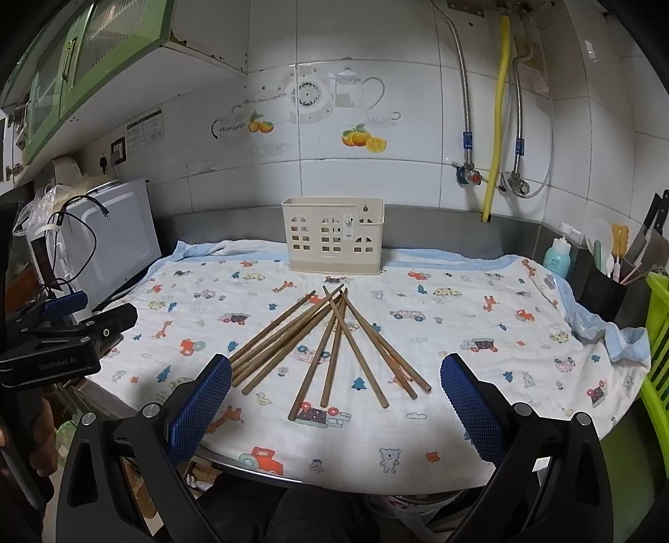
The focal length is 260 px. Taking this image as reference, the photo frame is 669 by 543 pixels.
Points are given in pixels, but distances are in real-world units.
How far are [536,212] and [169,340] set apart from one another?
34.43 inches

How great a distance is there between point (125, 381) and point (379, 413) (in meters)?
0.35

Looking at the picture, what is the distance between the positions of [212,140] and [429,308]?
0.64 meters

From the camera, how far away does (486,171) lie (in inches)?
19.53

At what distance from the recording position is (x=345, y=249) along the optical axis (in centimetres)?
49.5

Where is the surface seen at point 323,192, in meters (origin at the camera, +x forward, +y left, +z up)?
(0.585, 0.026, 0.219)

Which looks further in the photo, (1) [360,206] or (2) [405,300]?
(1) [360,206]

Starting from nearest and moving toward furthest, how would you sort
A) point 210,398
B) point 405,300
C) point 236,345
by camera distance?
point 210,398
point 236,345
point 405,300

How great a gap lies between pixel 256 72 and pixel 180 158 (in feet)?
1.04

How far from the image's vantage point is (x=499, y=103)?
359mm

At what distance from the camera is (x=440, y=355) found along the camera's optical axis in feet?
1.02

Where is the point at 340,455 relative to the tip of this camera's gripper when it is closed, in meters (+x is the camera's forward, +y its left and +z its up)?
(0.074, -0.005, -0.124)

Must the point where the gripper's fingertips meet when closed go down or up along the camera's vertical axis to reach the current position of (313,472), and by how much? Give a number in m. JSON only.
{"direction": "down", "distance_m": 0.134}

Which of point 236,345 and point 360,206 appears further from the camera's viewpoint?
point 360,206

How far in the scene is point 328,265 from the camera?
516 mm

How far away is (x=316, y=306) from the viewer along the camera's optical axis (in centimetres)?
39.8

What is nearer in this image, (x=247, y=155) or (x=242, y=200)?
(x=247, y=155)

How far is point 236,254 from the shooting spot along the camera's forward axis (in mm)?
617

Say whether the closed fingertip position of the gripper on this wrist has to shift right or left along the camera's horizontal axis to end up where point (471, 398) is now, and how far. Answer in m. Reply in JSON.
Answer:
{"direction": "right", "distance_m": 0.049}

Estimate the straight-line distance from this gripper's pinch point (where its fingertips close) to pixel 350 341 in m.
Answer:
0.22

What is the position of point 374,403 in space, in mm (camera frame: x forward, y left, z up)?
(256, -44, -130)

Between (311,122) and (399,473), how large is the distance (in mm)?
639

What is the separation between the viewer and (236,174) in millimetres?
580

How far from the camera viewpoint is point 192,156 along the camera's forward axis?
0.56 m

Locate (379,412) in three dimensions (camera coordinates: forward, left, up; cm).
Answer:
(24.5, -4.8, -13.6)

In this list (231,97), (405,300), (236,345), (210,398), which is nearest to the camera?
(210,398)

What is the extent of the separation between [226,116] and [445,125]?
1.733ft
